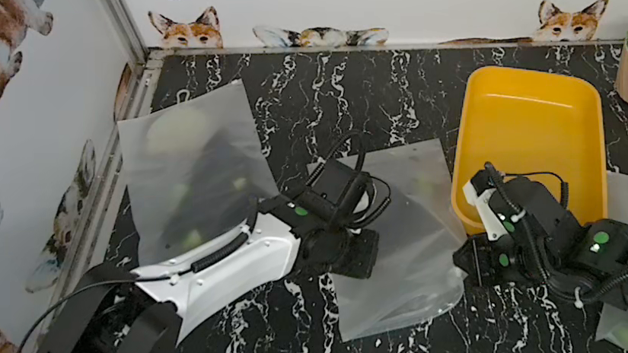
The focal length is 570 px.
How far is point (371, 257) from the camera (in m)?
0.779
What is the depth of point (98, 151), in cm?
110.3
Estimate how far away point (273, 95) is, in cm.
116.3
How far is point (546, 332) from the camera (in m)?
0.861
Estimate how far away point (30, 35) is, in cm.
88.4
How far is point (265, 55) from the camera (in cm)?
125.9
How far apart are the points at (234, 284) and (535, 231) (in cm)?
31.9
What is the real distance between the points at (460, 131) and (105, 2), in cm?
74.0
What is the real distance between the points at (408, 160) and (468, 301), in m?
0.261
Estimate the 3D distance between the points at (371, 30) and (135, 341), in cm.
89.9
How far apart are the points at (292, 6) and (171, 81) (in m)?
0.300
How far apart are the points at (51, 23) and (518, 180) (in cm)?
79.5
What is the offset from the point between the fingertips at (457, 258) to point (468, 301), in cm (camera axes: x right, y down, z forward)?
2.6, 8.7, 6.7
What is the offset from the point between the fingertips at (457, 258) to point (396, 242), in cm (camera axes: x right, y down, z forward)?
-8.5, 0.2, 10.0
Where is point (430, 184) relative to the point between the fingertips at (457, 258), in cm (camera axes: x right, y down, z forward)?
-2.6, -8.1, 16.8
